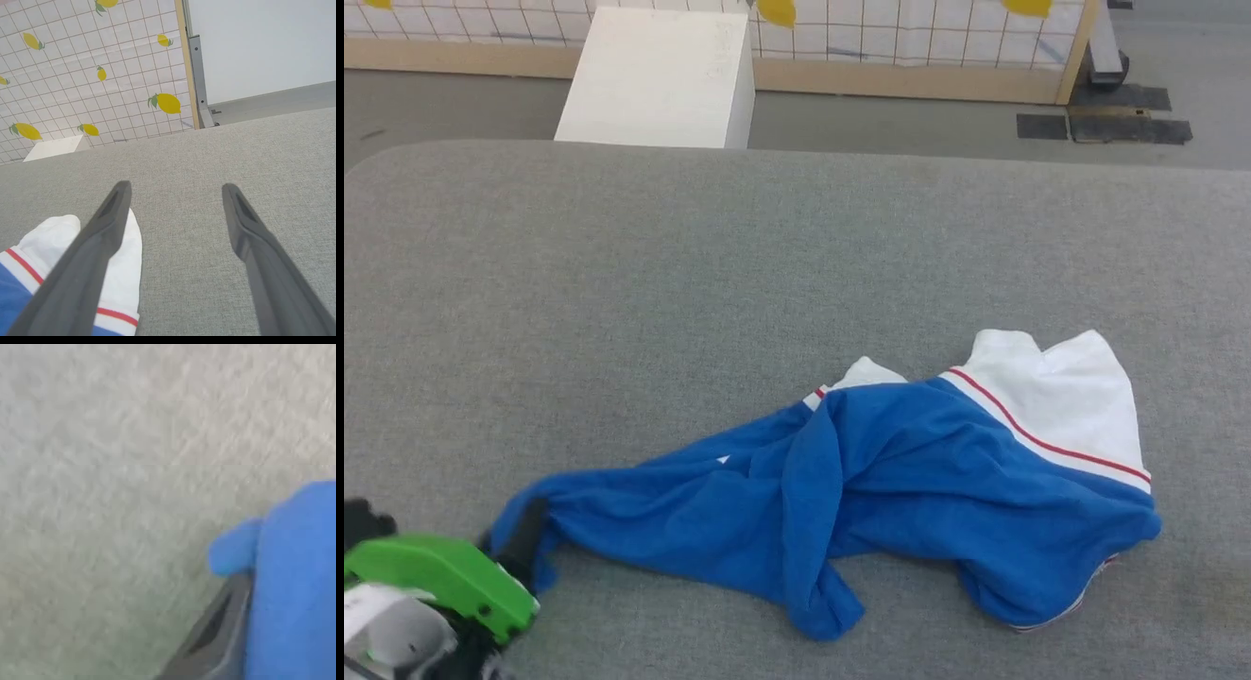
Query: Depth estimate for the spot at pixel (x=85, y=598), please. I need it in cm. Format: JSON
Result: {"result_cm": 13.6}
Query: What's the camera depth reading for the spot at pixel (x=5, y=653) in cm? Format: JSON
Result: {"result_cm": 13.2}
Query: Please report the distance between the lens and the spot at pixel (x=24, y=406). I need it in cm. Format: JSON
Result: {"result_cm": 14.2}
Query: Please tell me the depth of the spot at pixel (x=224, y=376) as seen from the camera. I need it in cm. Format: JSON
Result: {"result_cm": 15.1}
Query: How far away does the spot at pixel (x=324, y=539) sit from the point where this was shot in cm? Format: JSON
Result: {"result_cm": 10.6}
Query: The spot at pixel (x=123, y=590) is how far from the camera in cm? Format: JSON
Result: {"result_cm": 13.7}
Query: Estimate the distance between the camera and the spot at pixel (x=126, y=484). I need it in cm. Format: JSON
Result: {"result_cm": 14.2}
